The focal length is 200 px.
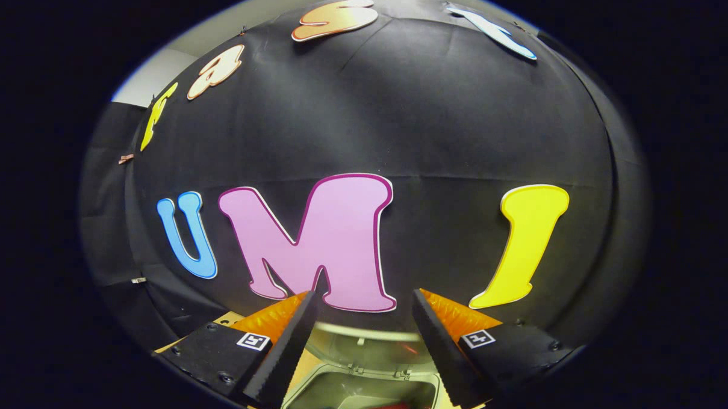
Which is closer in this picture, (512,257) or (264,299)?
(512,257)

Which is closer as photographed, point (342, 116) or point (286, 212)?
point (342, 116)

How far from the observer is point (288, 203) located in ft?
0.969

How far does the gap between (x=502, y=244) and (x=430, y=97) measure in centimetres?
27.2

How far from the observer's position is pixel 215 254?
15.01 inches

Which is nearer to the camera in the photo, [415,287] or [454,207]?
[454,207]

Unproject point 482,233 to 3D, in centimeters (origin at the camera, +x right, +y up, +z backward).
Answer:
(17.7, -4.7, -24.9)

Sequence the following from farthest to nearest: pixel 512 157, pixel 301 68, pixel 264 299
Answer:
pixel 264 299 > pixel 301 68 > pixel 512 157

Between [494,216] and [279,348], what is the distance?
0.976ft

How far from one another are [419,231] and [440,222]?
34 millimetres

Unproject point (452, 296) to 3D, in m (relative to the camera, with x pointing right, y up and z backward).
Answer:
(0.164, -0.191, -0.294)

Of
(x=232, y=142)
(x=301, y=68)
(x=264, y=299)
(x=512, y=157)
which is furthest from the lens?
(x=264, y=299)

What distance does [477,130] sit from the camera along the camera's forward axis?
21.3 centimetres

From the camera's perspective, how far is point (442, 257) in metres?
0.273

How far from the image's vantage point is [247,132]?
280 millimetres

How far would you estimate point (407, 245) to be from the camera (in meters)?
0.278

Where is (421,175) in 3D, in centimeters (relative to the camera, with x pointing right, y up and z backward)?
(7.6, 4.4, -24.8)

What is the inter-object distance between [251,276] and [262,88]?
0.455m

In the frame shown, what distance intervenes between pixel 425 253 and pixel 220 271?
1.722ft

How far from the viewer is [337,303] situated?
341 millimetres

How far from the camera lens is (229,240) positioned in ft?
1.149

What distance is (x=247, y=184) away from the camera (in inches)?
11.94

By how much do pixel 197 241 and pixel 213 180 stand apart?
0.755 ft
